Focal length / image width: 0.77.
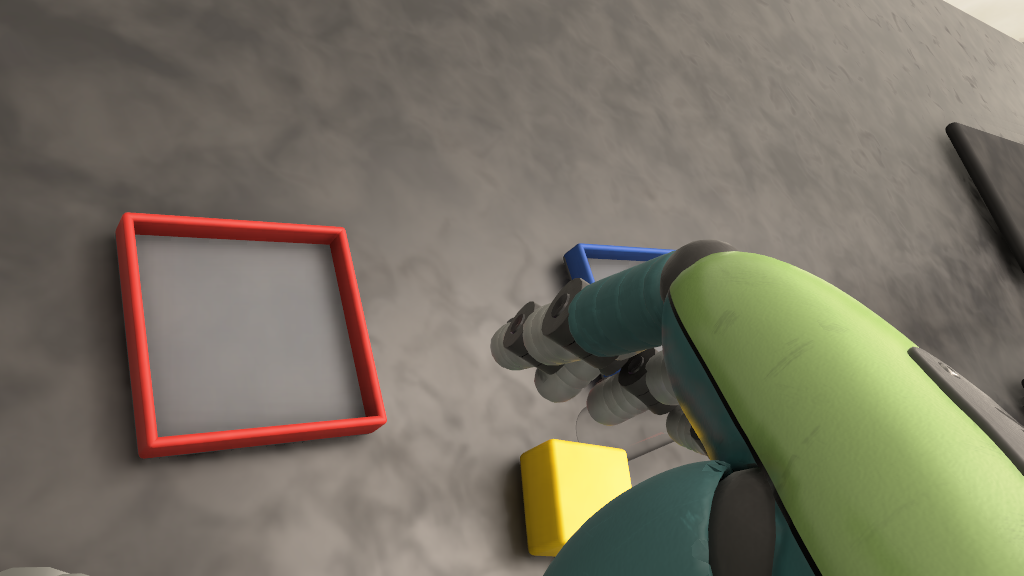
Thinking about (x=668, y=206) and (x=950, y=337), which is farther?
(x=950, y=337)

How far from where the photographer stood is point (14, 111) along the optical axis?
13.00 inches

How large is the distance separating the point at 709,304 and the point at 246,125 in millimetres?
329

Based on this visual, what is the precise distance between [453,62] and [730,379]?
1.442 ft

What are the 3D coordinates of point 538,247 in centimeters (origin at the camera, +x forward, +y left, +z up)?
(48.0, -1.6, 2.4)

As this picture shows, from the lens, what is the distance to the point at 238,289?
13.62 inches

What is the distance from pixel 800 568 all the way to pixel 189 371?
0.28m

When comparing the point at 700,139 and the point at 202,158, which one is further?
the point at 700,139

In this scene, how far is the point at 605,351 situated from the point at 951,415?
0.285 feet

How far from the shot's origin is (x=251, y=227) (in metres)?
0.35

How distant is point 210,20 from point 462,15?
0.603 ft

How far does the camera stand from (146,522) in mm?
290

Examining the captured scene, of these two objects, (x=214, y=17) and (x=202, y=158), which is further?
(x=214, y=17)

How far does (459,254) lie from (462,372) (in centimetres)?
7.1

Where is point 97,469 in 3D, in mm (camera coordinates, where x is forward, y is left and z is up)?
(288, 150, -66)

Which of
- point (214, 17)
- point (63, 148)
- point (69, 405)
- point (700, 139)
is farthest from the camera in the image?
point (700, 139)

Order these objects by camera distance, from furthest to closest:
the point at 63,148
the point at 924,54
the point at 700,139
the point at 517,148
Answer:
the point at 924,54 → the point at 700,139 → the point at 517,148 → the point at 63,148

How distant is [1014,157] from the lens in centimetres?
107.1

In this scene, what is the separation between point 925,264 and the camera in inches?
31.76

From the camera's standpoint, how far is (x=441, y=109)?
48.5cm

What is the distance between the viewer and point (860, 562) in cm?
7.8

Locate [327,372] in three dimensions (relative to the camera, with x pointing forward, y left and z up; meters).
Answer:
(0.353, 0.082, -0.037)

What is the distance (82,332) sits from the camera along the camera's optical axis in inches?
12.06
